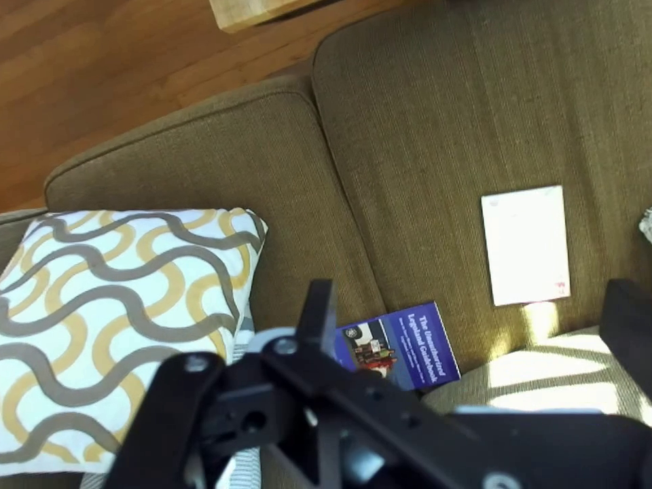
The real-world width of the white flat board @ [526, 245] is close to 5.0 inches.
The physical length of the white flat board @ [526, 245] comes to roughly 7.4 inches.
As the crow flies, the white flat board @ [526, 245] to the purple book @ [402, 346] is 11.0 inches.
